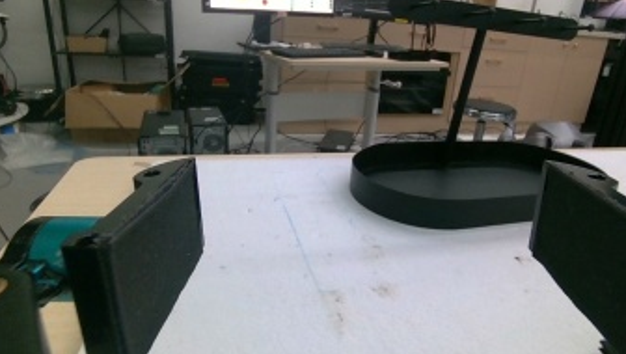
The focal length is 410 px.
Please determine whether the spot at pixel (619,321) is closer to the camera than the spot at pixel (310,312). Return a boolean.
true
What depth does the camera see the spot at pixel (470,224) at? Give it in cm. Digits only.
36.2
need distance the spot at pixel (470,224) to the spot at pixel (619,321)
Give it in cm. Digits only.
30.6
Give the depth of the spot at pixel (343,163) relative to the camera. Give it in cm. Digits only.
50.5
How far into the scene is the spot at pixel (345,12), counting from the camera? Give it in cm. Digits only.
192.3
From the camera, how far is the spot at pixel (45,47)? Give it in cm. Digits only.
272.3
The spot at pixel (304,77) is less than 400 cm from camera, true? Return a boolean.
true
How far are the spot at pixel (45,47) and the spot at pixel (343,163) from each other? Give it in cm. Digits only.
300.3
